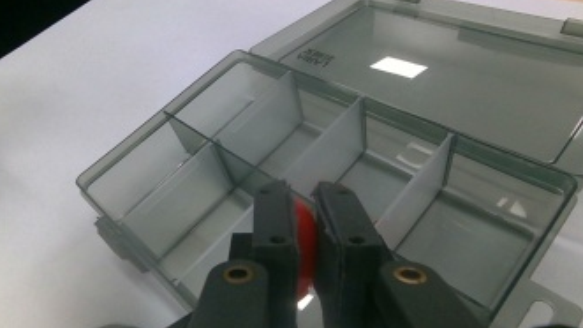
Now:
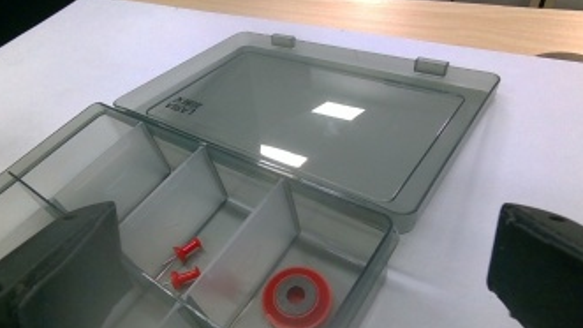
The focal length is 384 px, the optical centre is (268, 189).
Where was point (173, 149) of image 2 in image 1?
[313, 99]
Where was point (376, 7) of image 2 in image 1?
out of view
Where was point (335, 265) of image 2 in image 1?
[482, 220]
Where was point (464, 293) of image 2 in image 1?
out of view
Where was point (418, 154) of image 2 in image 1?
[567, 120]
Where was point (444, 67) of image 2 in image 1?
out of view
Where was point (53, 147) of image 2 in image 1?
[199, 90]
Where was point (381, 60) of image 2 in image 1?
[520, 20]
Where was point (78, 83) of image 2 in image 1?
[190, 30]
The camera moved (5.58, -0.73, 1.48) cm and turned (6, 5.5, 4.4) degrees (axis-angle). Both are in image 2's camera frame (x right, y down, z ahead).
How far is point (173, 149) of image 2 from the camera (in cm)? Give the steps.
Match in image 1: (313, 99)
Lens distortion: small
With the camera's turn undone = (313, 99) rotated by (-6, -5.5, -4.4) degrees = (270, 139)
Disparity in x = 270 − 173 = 97 px
Pixels from centre = 270 − 268 = 2 px
Depth = (focal length × move right − pixels from centre × move ahead) / disparity = (384 × 5.58 − 2 × 1.48) / 97 = (2142.72 − 2.96) / 97 = 2139.76 / 97 = 22.1 cm
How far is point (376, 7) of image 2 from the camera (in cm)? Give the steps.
Match in image 1: out of view, so can't triangulate
Depth ≈ 36.4 cm
